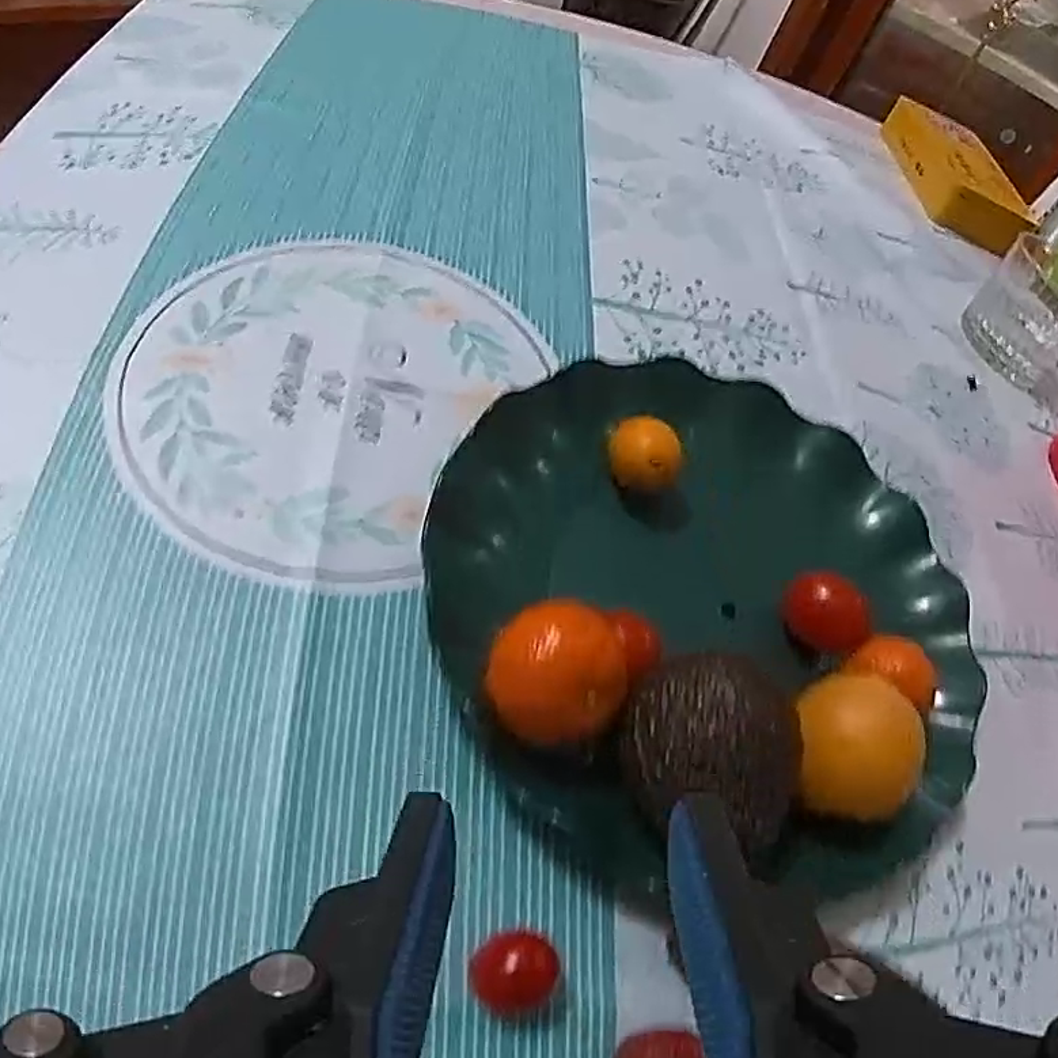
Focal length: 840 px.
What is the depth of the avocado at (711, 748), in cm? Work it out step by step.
Real size ≈ 5.8 cm
Edges: (621, 722), (796, 774)
Apparent size = √((796 − 621)² + (774 − 722)²) = 183 px
Depth = focal length × real size ÷ apparent size = 840 × 5.8 ÷ 183 = 26.6 cm
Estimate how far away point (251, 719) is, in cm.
26.4
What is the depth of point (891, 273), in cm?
53.9
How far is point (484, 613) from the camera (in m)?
0.292
